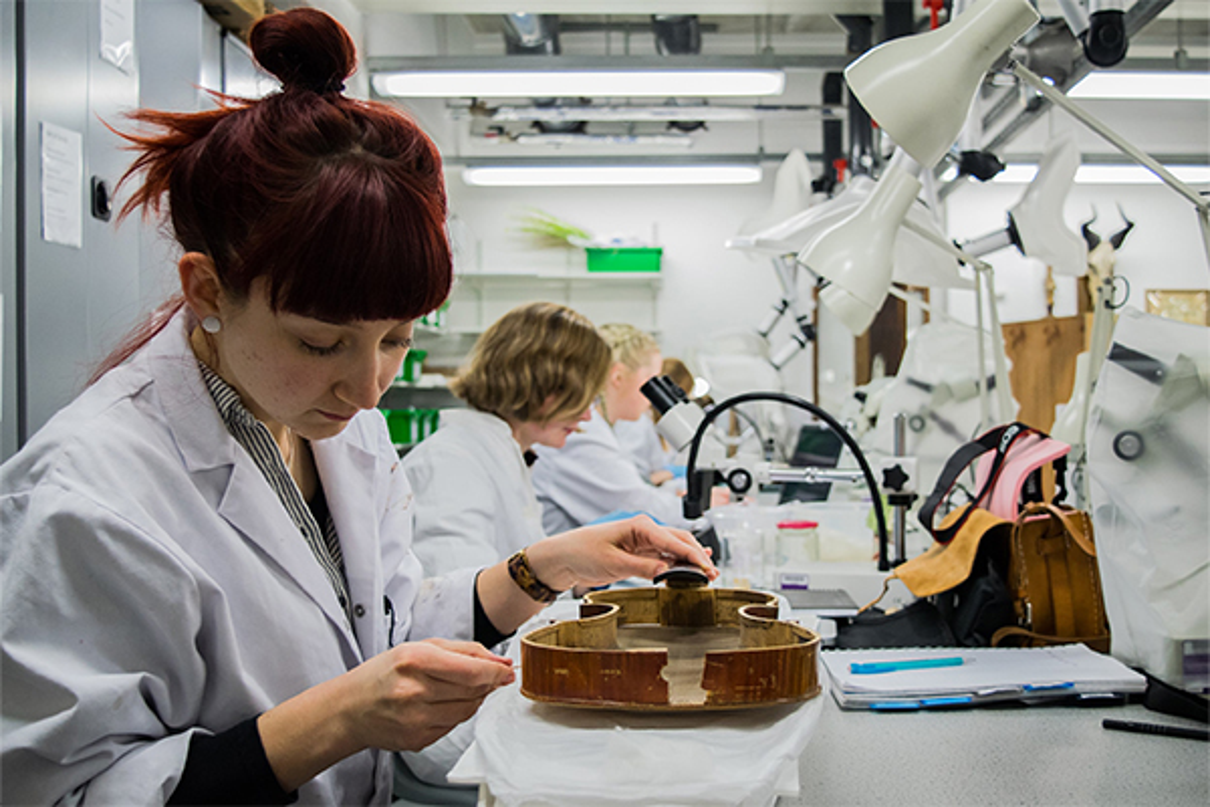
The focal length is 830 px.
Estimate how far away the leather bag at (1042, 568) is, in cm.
134.4
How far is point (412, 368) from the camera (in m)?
6.082
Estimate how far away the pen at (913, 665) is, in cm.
124.7
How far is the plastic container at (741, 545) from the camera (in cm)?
208.0
